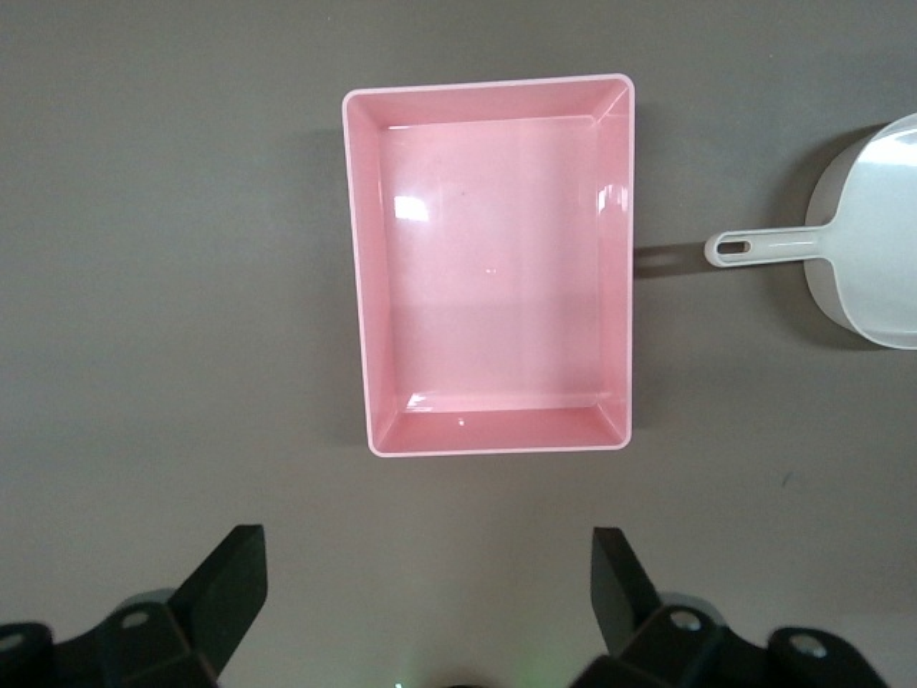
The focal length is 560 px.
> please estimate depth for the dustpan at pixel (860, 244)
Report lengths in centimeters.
Looks like 56.3 centimeters.
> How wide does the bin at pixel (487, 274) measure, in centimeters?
Around 24.1 centimeters across.
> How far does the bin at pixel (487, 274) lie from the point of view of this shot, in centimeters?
That's 57.6 centimeters.
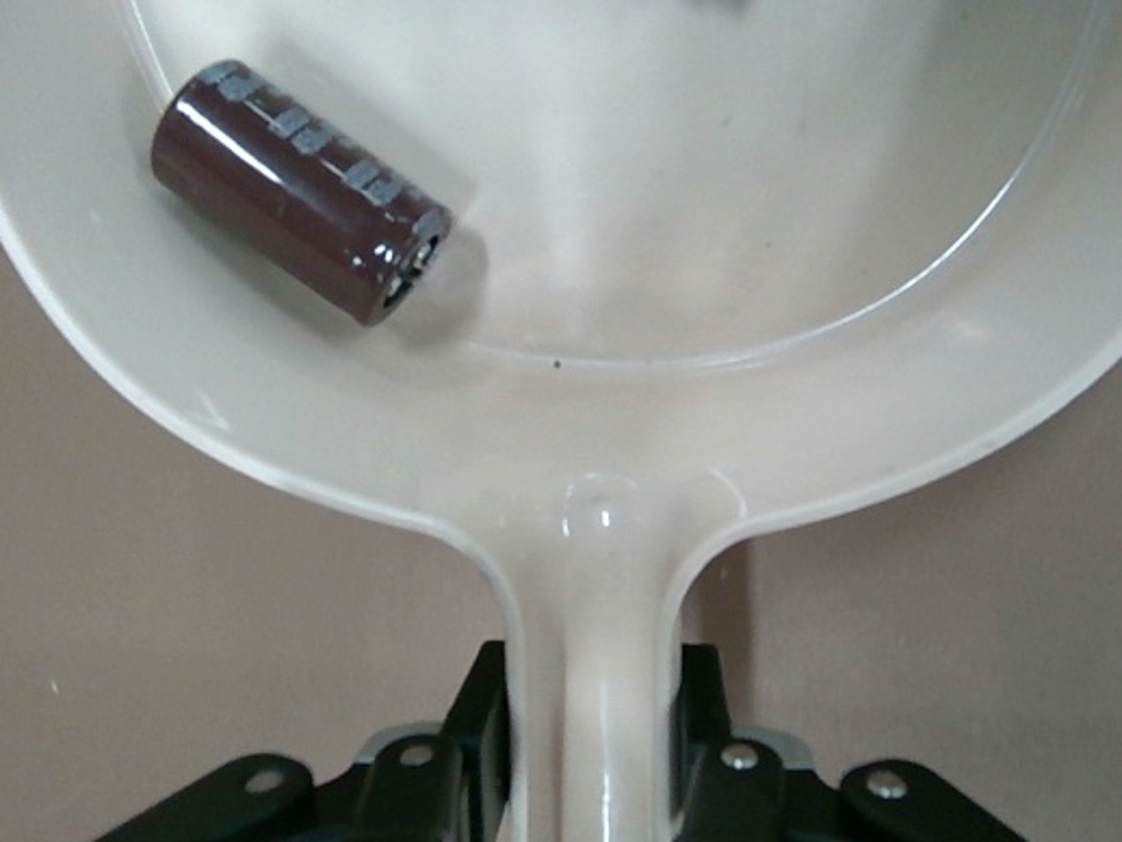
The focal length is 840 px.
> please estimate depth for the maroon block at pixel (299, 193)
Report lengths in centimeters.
Looks like 15.8 centimeters.
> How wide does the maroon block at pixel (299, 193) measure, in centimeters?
Around 2.8 centimeters across.
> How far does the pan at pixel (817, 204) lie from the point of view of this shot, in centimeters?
That's 17.3 centimeters.
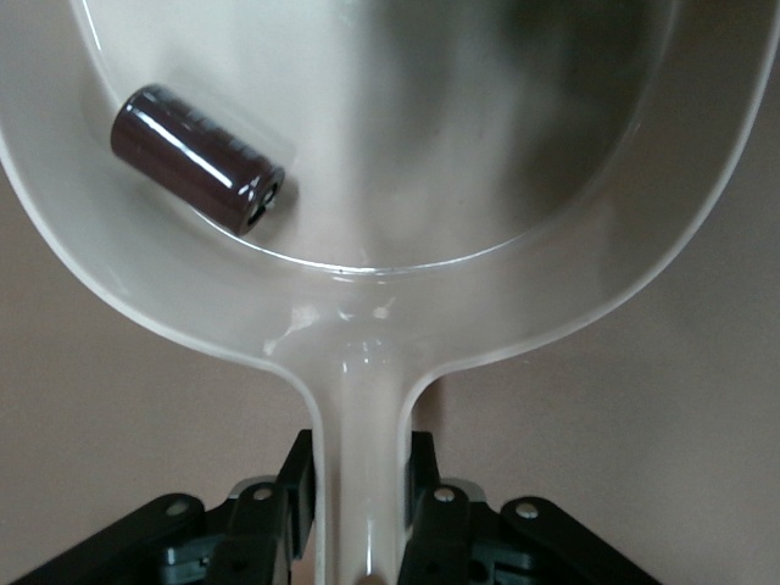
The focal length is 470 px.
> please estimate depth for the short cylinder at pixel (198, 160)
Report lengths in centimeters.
Looks like 15.9 centimeters.
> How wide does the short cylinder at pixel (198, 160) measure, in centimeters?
Around 2.8 centimeters across.
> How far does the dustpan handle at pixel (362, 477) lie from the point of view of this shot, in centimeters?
That's 13.6 centimeters.
